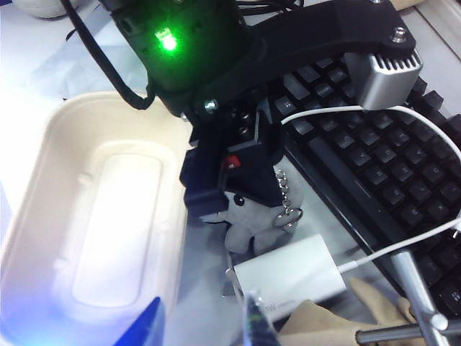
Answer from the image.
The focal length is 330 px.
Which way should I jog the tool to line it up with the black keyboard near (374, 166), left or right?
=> Right, as far as I can tell.
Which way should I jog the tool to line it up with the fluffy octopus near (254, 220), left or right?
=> Right, as far as I can tell.
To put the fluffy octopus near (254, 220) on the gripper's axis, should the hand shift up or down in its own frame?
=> In the tool frame, pointing straight at the fluffy octopus near (254, 220) requires the gripper to move down.
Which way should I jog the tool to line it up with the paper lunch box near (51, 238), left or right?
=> Left, as far as I can tell.
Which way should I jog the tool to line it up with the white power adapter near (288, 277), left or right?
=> Right, as far as I can tell.
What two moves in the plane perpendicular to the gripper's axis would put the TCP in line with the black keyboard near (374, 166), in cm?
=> The alignment correction needed for the black keyboard near (374, 166) in the end effector's frame is 11.8 centimeters to the right and 5.2 centimeters down.
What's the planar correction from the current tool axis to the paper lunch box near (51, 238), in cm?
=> You'd move 13.0 centimeters to the left and 8.9 centimeters down.
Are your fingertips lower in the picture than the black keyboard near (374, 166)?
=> Yes.
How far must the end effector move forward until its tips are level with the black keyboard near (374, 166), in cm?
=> 16.7 centimeters from the fingertips.
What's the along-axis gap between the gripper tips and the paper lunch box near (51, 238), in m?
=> The paper lunch box near (51, 238): 0.119 meters.
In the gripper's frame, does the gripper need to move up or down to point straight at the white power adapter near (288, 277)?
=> Move down.
